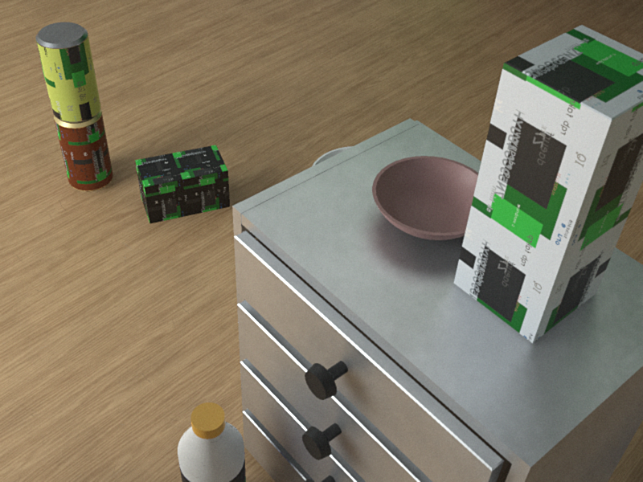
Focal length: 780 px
Q: Does the can located at [85, 153] lie beyond 50 centimetres of the camera? (Y/N)
A: Y
Q: camera distance: the bowl located at [426, 196] less than the box located at [183, 183]? (Y/N)
A: Y
Q: From the camera, how far is the spot at [162, 177]?
A: 109.0 centimetres
Q: How far is the spot at [247, 420] from where the picture was taken?
A: 80.5 centimetres
Q: Can you tell if the spot at [145, 304] is closer to the camera than the spot at [247, 266]? (Y/N)
A: N
Q: If I'm looking through this camera, how far away is the spot at [467, 476]?
A: 51.7 centimetres
Q: Which of the two, the spot at [226, 429] or the spot at [231, 400], is further from the camera?
A: The spot at [231, 400]
Q: Next, the distance between the can located at [85, 153] and the box located at [183, 183].
A: 15.2 centimetres
